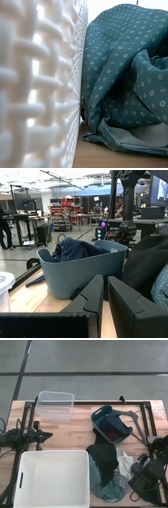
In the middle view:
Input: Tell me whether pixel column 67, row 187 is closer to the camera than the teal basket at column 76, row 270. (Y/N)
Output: N.
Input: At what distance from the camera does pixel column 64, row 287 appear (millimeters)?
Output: I'd estimate 362 millimeters.
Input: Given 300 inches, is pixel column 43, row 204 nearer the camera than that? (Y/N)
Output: Y.
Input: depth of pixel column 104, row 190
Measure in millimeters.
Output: 4500 millimeters or so.
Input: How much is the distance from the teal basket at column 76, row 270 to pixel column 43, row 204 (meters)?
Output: Roughly 4.742 meters in a straight line.
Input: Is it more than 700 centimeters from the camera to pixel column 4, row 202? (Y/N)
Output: N.
